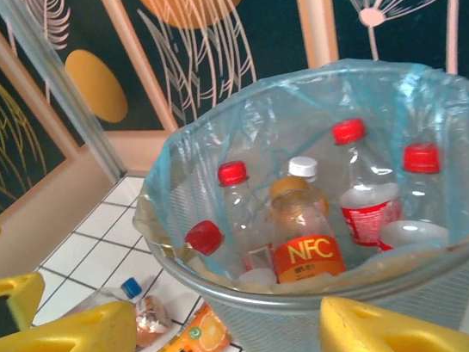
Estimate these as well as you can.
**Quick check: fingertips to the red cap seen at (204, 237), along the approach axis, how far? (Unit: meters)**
About 0.171m.

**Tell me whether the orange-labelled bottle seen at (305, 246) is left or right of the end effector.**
Easy: right.

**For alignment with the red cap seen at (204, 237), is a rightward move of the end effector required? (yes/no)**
No

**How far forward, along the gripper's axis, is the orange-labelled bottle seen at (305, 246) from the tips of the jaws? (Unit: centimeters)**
The orange-labelled bottle seen at (305, 246) is 16.8cm ahead.

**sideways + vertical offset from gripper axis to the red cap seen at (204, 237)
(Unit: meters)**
Shift 0.014m left and 0.090m down.

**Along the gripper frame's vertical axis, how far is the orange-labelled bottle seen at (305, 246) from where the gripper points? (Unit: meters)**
The gripper should go 0.096m down.

